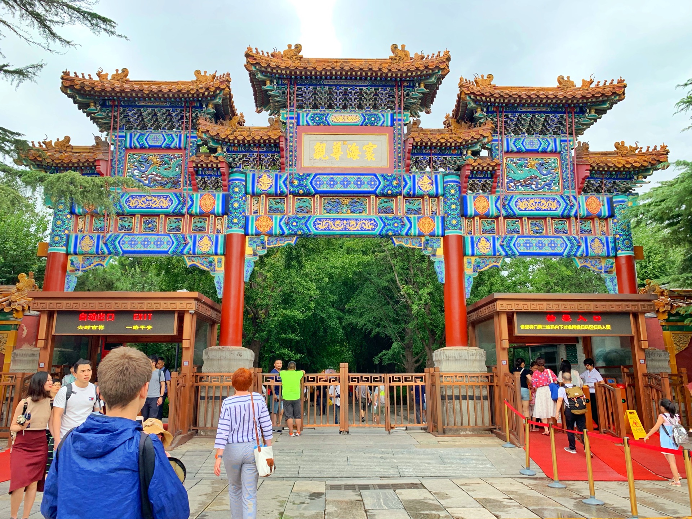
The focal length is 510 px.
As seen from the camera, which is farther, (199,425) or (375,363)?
(375,363)

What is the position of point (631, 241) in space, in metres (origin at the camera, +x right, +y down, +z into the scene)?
(7.91, -0.49, 14.01)

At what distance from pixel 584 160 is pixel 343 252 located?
13.0 meters

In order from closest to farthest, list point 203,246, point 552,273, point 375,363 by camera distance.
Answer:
point 203,246, point 375,363, point 552,273

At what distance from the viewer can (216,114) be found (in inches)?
603

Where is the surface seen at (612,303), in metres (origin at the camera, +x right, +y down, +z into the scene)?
(6.19, 1.02, 11.74)

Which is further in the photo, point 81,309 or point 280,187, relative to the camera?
point 280,187

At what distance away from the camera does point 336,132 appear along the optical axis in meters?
14.2

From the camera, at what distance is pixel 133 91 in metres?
13.8

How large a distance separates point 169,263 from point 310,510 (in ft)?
52.8

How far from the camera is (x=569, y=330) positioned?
11594 mm

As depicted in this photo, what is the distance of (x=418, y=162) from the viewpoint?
572 inches

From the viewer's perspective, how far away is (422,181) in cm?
1400

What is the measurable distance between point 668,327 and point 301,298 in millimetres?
12584

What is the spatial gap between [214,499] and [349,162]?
9.62 m

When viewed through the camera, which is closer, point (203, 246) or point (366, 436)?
point (366, 436)

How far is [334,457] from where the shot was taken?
29.6ft

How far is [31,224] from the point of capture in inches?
1024

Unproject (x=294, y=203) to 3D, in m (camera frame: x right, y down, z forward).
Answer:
(-1.41, -1.53, 13.90)

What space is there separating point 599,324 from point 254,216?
901 centimetres

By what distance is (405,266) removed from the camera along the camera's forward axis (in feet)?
70.6

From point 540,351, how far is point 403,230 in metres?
8.98

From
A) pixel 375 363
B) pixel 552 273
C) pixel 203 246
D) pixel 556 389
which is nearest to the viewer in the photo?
pixel 556 389
